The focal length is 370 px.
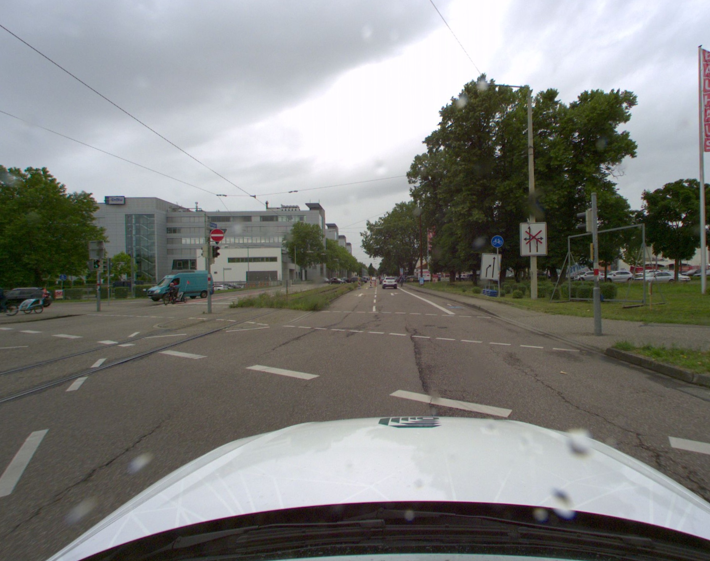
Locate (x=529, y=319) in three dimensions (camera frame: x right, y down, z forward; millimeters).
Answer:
(5568, 1237, 11076)

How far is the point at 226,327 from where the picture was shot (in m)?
11.9

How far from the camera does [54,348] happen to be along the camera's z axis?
30.5 ft

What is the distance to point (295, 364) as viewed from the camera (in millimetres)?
6426

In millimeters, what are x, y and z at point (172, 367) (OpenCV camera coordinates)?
(-3002, 1451, 6737)

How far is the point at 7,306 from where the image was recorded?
23.6 metres

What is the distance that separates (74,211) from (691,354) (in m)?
60.6

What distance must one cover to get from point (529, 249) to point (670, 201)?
58.0 feet

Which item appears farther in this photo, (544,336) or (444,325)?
(444,325)

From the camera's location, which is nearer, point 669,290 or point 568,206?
point 669,290

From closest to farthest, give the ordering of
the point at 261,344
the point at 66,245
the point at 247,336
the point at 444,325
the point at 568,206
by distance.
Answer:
the point at 261,344, the point at 247,336, the point at 444,325, the point at 568,206, the point at 66,245

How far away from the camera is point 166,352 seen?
806 centimetres

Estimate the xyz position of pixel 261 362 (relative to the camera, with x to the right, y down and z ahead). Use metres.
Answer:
(-1.58, 1.40, 6.75)

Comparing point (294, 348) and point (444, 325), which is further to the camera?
point (444, 325)

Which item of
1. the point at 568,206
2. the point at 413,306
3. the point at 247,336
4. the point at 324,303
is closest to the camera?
the point at 247,336

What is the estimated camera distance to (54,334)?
1193 centimetres

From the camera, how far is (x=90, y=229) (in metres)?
51.3

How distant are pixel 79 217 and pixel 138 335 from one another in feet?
170

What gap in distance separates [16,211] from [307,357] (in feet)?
181

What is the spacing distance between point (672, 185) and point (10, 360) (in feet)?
123

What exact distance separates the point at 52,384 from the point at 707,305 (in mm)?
16369

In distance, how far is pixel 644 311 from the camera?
1085cm

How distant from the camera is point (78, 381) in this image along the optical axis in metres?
6.06
